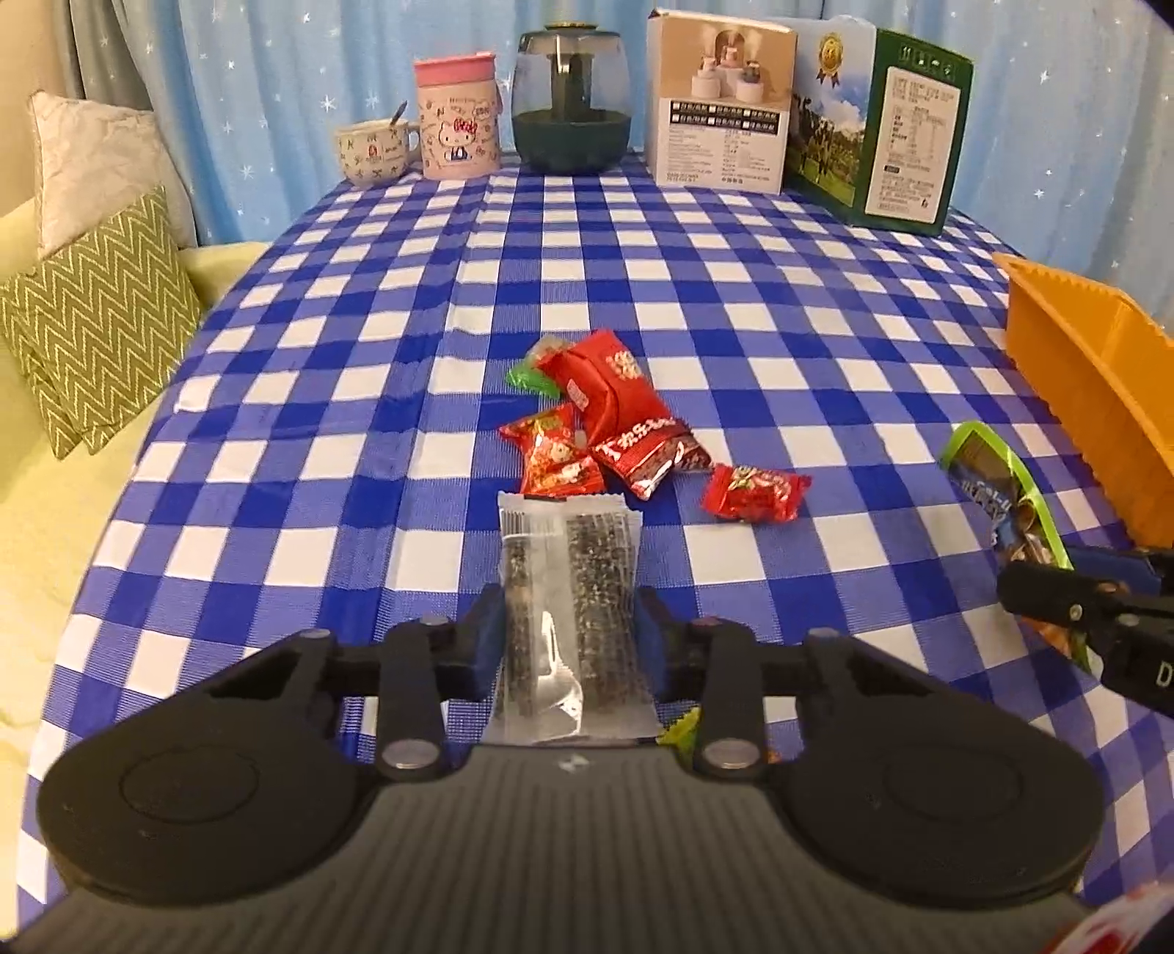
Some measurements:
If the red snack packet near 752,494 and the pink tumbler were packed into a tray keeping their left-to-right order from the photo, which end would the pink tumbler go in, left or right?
left
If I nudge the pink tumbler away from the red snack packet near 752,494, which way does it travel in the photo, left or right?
left
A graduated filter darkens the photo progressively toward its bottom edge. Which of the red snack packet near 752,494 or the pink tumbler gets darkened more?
the red snack packet
